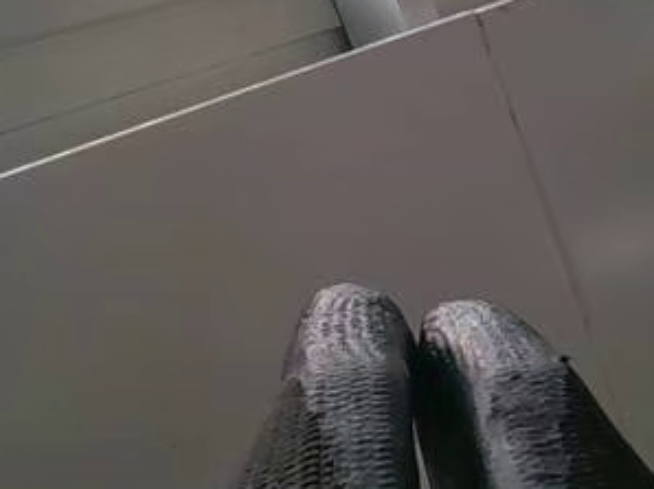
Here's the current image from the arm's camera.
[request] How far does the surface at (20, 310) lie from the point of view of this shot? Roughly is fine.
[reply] Roughly 7 in.
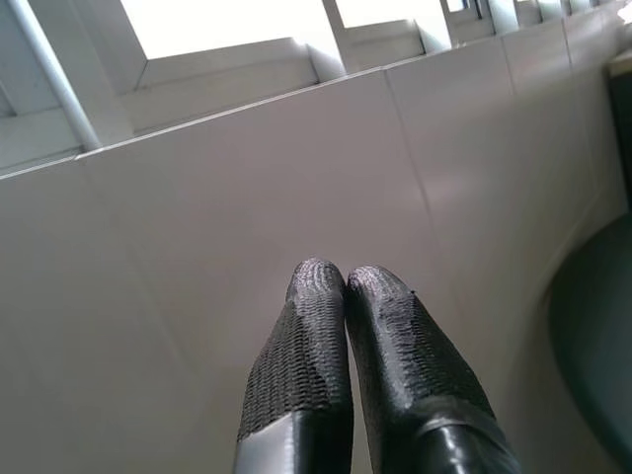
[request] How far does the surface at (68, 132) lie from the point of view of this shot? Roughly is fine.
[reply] Roughly 9 in.
